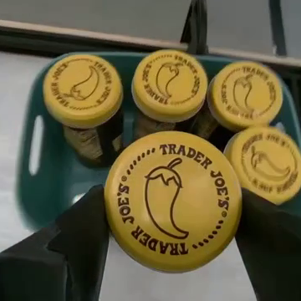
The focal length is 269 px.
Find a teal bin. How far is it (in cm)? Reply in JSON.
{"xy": [46, 179], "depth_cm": 22.3}
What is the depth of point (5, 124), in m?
0.27
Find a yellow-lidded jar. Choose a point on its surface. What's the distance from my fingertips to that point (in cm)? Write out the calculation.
Where the fingertips would meet: at (172, 197), depth ≈ 10.9 cm
Yellow-lidded jar: at (173, 199), depth ≈ 8.7 cm
Forward = object depth - fingertip depth = 8.7 - 10.9 = -2.2 cm
Right of the fingertips ≈ -0.2 cm
Down from the fingertips ≈ -0.3 cm
Total distance = √(forward² + right² + down²) = √((-2.2)² + (-0.2)² + (-0.3)²) = 2.2 cm
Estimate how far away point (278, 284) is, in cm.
7.3
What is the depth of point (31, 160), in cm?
19.7
